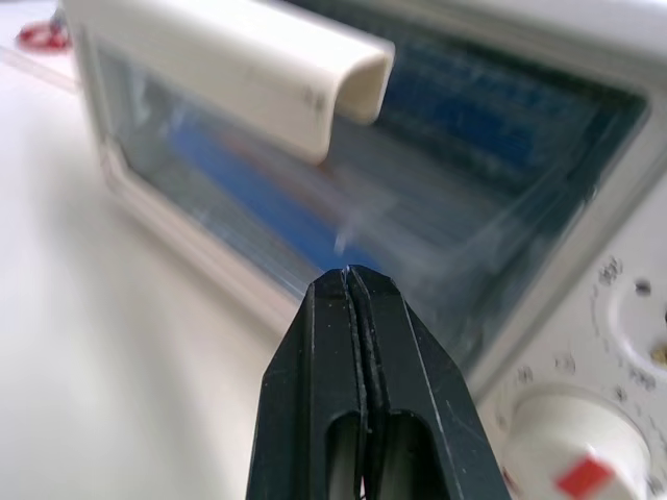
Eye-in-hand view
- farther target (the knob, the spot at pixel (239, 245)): The spot at pixel (239, 245)
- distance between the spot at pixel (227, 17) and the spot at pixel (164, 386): 16 cm
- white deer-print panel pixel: Not found
